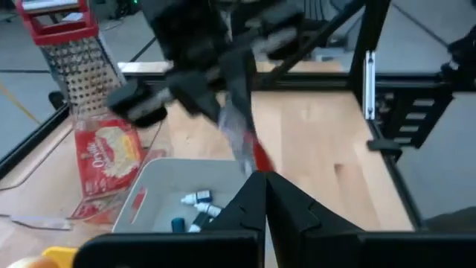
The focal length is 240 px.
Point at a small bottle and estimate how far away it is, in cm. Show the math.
Position in the image: (201, 196)
Edges: (180, 199), (211, 195)
Size in the image = √((211 − 180)² + (199 − 195)²) = 31 px
True size ≈ 5.3 cm
Distance = focal length × true size / size in the image = 240 × 5.3 / 31 = 41.0 cm
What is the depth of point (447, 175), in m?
1.388
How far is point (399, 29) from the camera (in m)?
3.123
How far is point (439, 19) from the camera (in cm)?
313.4
